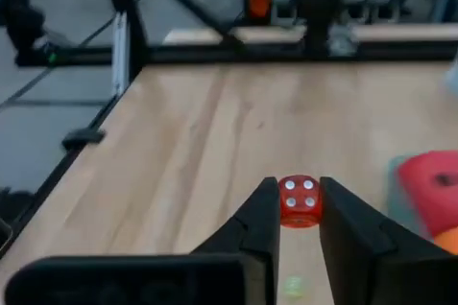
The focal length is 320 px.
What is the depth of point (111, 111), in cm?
50.5
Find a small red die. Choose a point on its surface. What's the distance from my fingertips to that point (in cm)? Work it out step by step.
Where the fingertips would meet: at (298, 193), depth: about 10.9 cm
Small red die: at (300, 201), depth: about 9.7 cm
Ahead = object depth - fingertip depth = 9.7 - 10.9 = -1.2 cm
Right of the fingertips: about 0.0 cm
Down from the fingertips: about 0.1 cm
Distance = sqrt(ahead^2 + right^2 + down^2) = sqrt((-1.2)^2 + 0.0^2 + 0.1^2) = 1.2 cm
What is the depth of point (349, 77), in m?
0.562
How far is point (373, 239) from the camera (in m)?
0.065
